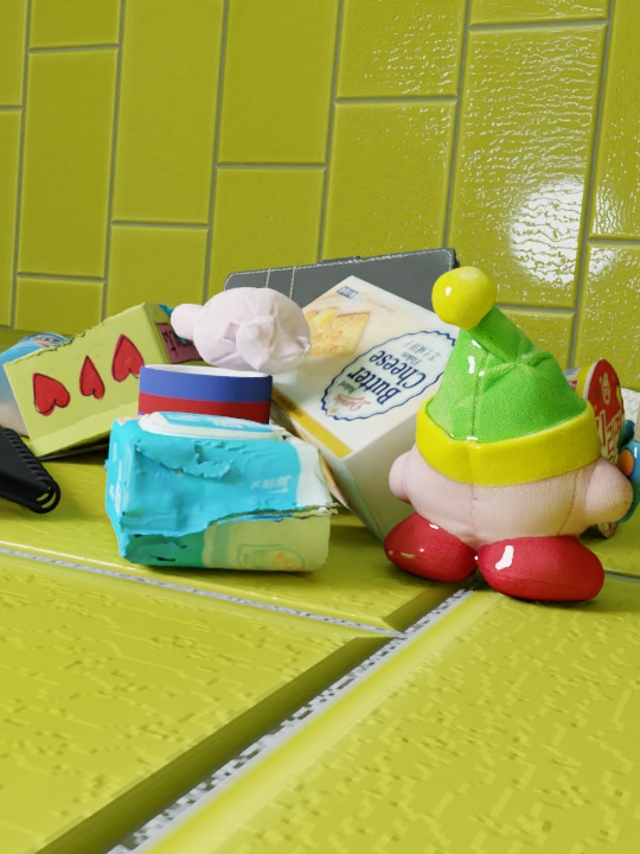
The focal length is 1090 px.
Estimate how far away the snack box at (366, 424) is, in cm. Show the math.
Edge pixels: (424, 308), (369, 530)
Real span ~ 13.2 cm
Span in pixels = sqrt((424 - 369)**2 + (530 - 308)**2) = 229 px
Distance from the camera = focal length * real span / span in pixels = 1090 * 13.2 / 229 = 62.8 cm
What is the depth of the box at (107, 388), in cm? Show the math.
Edge pixels: (22, 420), (190, 343)
Real span ~ 13.8 cm
Span in pixels = sqrt((190 - 22)**2 + (420 - 343)**2) = 185 px
Distance from the camera = focal length * real span / span in pixels = 1090 * 13.8 / 185 = 81.3 cm
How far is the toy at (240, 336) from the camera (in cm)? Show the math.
Edge pixels: (170, 322), (310, 333)
Real span ~ 7.8 cm
Span in pixels = sqrt((310 - 170)**2 + (333 - 322)**2) = 140 px
Distance from the camera = focal length * real span / span in pixels = 1090 * 7.8 / 140 = 60.7 cm
